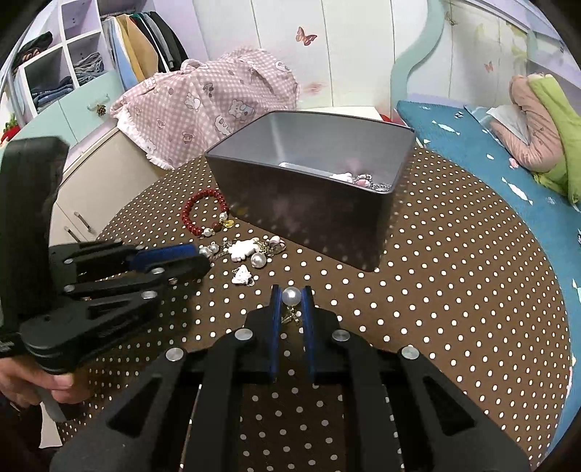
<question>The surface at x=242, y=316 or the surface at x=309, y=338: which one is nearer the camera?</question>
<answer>the surface at x=309, y=338</answer>
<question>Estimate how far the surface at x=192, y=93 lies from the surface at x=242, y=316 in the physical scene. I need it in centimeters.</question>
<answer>75.0 centimeters</answer>
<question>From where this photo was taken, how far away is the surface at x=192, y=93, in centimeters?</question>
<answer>58.3 centimeters</answer>
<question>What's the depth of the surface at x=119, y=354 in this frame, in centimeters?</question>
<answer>12.6 centimeters</answer>
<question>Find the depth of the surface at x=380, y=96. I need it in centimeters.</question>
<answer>111.8 centimeters</answer>
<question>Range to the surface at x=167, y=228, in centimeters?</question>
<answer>21.6 centimeters</answer>
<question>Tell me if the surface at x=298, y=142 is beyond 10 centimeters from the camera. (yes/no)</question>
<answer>yes</answer>
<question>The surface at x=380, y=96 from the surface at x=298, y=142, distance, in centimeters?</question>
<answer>131.8 centimeters</answer>
